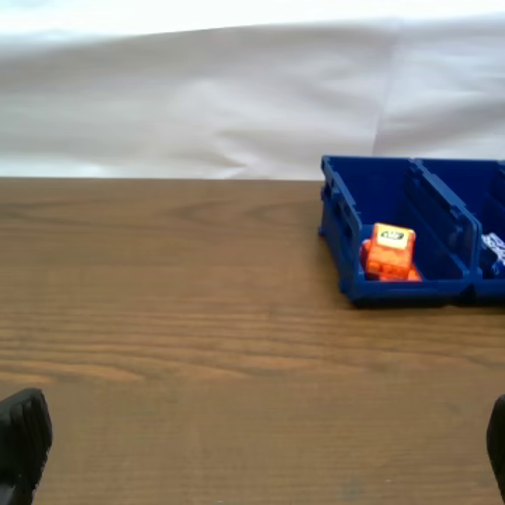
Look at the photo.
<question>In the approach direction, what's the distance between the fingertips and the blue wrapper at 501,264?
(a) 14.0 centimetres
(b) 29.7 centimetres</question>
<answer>b</answer>
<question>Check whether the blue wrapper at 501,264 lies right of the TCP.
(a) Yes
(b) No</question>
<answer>a</answer>
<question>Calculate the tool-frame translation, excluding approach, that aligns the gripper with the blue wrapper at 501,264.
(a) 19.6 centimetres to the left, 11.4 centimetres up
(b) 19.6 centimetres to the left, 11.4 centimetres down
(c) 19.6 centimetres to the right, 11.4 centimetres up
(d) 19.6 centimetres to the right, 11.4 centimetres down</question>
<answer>d</answer>
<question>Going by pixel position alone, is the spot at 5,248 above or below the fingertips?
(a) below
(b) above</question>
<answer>b</answer>
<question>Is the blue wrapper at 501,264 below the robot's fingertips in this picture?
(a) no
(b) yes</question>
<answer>a</answer>
